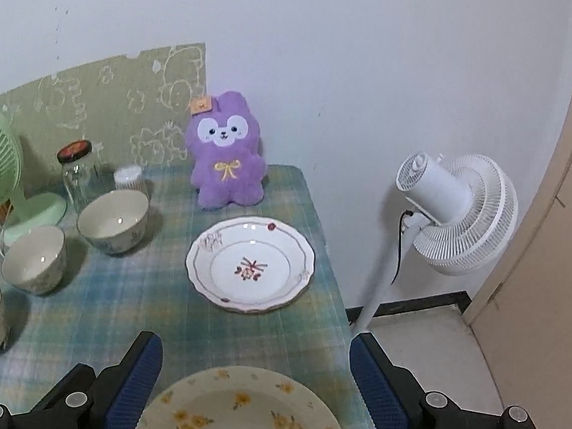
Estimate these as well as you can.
If each half of the frame held a separate inventory, which half's inventory, left or right, would be missing the white fan?
=> left
If we want the purple plush rabbit and the white fan less likely to touch, which way should the white fan be nudged sideways in the picture, right or left?
=> right
If this image loads line by line from the top down, which of the purple plush rabbit or the white fan appears on screen first?
=> the purple plush rabbit
